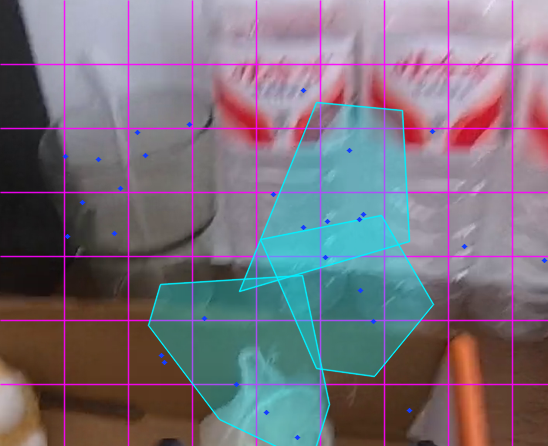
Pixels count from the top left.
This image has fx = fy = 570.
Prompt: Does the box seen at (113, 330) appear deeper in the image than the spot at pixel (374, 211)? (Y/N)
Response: N

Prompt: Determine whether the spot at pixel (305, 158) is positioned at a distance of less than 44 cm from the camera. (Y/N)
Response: Y

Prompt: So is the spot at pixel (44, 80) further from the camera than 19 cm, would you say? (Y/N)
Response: Y

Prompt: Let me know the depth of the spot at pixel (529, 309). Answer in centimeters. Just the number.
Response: 26.5

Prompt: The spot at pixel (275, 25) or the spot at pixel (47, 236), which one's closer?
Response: spot at pixel (275, 25)

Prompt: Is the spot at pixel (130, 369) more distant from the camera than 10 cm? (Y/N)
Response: Y

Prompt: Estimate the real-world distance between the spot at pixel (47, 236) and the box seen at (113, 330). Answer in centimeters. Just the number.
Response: 12.7

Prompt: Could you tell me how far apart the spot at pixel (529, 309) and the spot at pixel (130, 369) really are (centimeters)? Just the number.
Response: 19.3

